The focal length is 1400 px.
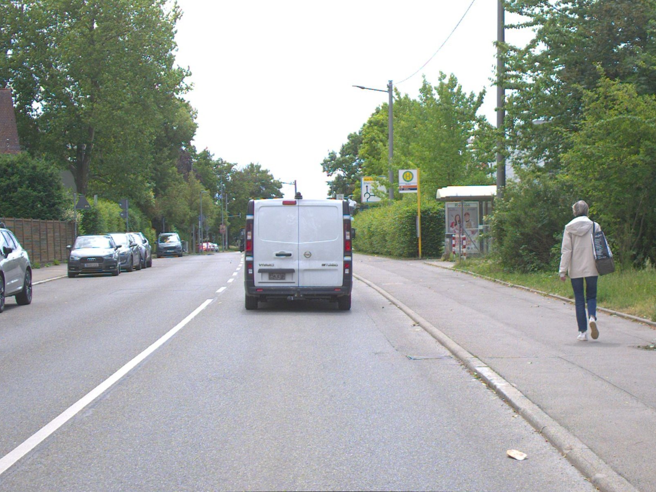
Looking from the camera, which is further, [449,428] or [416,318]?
[416,318]

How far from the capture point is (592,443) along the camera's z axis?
31.2ft

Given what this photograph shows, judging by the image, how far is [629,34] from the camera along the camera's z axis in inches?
1329

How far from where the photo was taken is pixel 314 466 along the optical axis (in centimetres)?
880

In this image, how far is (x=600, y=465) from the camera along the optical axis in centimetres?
863

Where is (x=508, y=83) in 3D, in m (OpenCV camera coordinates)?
(4.61, -4.12, 35.88)

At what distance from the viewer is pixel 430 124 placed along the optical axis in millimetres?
69019

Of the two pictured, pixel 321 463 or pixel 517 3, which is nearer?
pixel 321 463

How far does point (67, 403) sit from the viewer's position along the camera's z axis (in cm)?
1190

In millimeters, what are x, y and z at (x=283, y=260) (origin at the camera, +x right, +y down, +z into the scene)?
(-737, 241, 23151)

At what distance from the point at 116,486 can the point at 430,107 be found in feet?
200

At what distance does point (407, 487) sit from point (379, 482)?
0.25 m

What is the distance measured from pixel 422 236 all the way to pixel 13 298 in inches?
1211

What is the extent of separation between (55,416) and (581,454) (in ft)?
13.9

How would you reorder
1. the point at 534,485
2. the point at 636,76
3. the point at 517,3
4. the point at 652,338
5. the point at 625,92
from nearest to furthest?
the point at 534,485 < the point at 652,338 < the point at 625,92 < the point at 636,76 < the point at 517,3

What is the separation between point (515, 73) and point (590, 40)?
81.5 inches

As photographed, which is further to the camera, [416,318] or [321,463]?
[416,318]

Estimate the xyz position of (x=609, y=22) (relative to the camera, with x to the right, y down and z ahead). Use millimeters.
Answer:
(7393, -5822, 36864)

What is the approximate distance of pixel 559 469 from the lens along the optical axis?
8882 mm

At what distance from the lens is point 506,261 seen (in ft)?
130

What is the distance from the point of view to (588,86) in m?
34.2

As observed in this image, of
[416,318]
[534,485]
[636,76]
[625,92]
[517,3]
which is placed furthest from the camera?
[517,3]

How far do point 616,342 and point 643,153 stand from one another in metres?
12.7
